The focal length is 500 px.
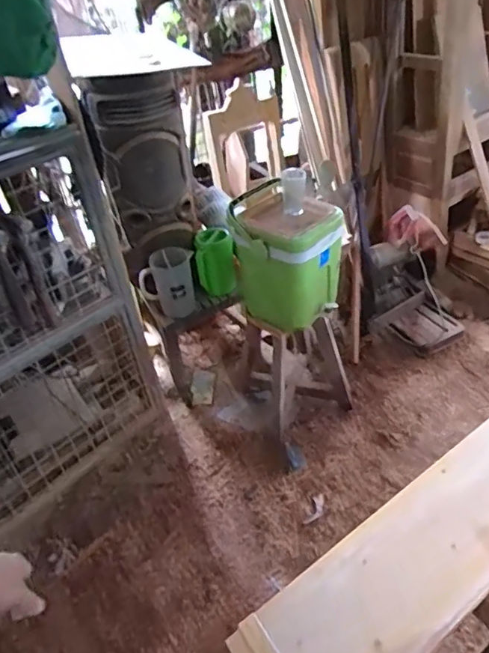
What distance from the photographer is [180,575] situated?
4.980 feet

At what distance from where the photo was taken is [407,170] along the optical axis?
2.199 meters

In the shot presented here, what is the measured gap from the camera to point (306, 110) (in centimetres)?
227.4

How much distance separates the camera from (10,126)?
3.900 ft

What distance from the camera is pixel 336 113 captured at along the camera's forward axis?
86.49 inches

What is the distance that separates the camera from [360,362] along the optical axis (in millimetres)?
2032

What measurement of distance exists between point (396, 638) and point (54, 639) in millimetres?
1166

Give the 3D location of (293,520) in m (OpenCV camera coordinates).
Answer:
(0.158, 0.586, 1.585)

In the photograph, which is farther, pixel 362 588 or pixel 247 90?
pixel 247 90

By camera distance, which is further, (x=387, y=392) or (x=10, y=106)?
(x=387, y=392)

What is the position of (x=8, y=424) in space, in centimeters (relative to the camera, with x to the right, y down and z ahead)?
(-64.2, 26.3, 148.5)

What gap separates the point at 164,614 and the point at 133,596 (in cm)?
11.1

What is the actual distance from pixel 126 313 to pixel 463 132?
5.092 ft

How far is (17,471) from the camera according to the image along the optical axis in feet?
4.992

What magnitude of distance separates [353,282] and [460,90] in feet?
2.953

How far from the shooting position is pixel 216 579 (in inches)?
59.11

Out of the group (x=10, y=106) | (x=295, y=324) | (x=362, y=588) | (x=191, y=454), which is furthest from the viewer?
(x=191, y=454)

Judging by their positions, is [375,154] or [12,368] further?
[375,154]

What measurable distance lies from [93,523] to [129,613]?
0.294m

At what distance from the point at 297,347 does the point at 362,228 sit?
0.586m

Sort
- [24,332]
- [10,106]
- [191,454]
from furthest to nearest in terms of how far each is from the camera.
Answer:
1. [191,454]
2. [24,332]
3. [10,106]

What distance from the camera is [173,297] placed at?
1.684 metres

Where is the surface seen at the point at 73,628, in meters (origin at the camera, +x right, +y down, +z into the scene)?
(-0.439, 0.785, 1.440)
